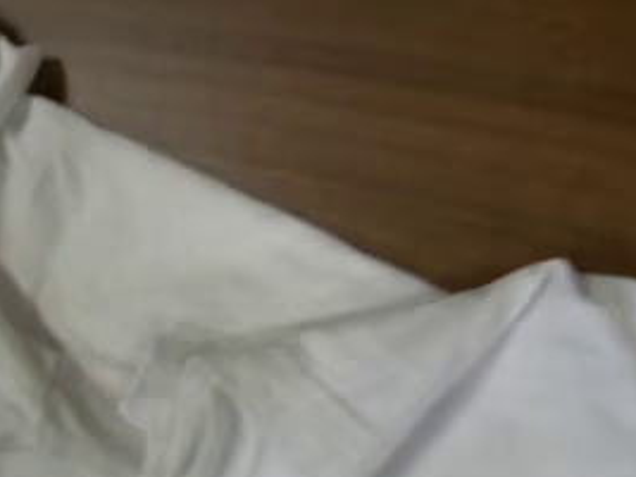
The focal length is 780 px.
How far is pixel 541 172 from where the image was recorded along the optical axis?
277 mm

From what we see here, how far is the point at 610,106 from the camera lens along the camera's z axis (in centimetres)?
27.5

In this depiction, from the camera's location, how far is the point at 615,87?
0.907 feet

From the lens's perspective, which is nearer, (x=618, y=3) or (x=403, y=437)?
(x=403, y=437)

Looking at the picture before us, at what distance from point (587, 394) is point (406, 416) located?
0.054m

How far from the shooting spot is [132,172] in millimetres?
316

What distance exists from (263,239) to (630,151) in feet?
0.421

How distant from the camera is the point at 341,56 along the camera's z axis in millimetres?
305

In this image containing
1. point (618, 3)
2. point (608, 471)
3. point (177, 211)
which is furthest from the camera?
point (177, 211)

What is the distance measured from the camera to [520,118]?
282 millimetres

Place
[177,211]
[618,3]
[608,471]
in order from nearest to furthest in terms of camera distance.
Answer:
[608,471] → [618,3] → [177,211]

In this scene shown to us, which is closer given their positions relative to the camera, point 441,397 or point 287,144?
point 441,397

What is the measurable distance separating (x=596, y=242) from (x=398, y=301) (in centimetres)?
6.7

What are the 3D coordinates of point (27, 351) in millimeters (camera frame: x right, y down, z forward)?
(-113, 44, 289)

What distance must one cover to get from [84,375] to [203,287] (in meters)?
0.058

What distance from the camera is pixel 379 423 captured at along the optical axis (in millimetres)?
254

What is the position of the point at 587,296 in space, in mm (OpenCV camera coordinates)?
(79, 17, 242)

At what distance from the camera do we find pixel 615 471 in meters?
0.236

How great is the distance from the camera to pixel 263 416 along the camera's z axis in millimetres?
271

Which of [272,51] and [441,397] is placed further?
[272,51]

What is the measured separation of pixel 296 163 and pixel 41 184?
0.115 m

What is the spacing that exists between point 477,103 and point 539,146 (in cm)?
2.7

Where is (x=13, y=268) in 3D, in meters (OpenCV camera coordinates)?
(-0.132, 0.013, 0.322)
